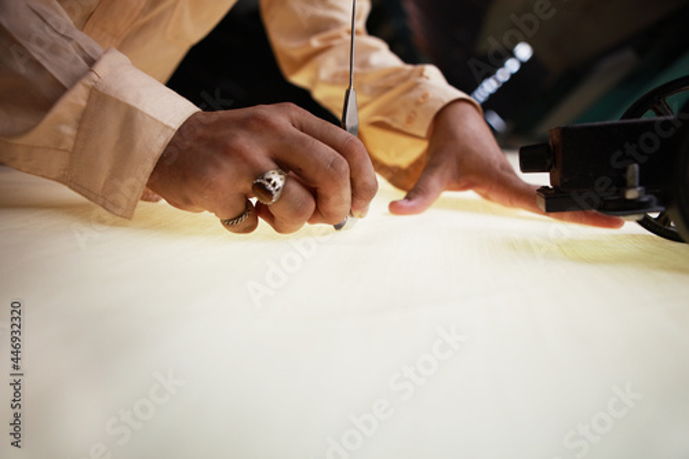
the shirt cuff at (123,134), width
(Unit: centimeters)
6.7 cm or so.

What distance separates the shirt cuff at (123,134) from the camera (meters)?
The shirt cuff at (123,134) sits about 0.515 m away.

